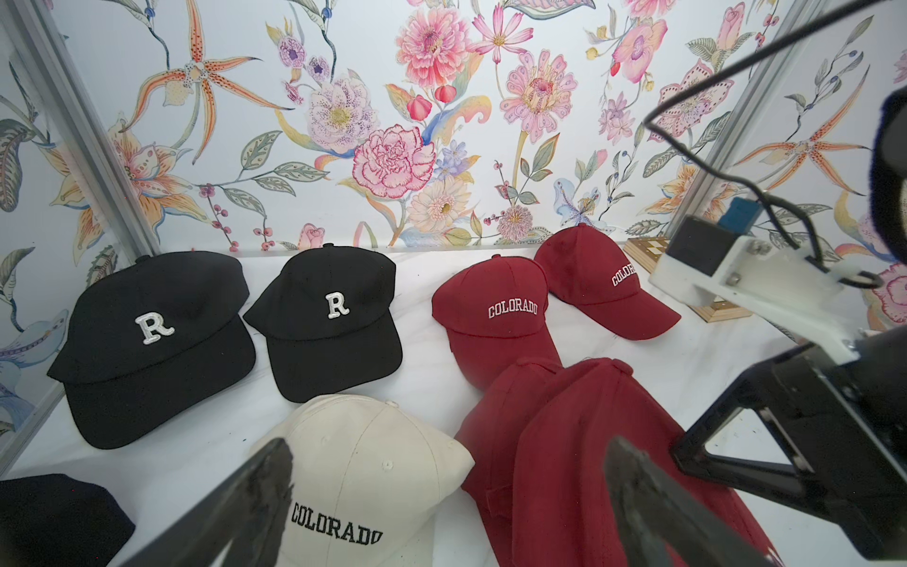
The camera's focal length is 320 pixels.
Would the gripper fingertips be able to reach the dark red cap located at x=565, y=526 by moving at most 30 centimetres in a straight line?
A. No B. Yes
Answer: B
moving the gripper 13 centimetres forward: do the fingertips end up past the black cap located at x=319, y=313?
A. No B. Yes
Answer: A
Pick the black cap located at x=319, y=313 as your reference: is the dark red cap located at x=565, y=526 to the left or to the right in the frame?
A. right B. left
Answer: A
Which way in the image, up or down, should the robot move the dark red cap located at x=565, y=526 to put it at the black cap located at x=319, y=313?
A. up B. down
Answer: A
